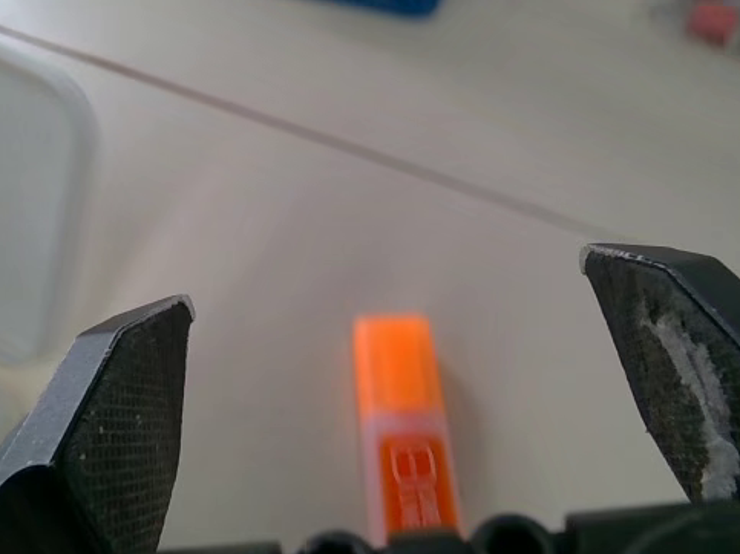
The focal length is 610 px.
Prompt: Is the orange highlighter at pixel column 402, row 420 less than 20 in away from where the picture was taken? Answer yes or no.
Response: yes

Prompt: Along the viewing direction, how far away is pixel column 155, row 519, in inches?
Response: about 3.1 in

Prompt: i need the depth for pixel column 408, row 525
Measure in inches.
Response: about 6.7 in

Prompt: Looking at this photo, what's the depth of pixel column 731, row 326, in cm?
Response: about 6.8 cm

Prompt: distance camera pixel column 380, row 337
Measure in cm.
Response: about 20.9 cm

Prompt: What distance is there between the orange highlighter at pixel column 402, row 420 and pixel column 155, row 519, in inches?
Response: about 4.7 in

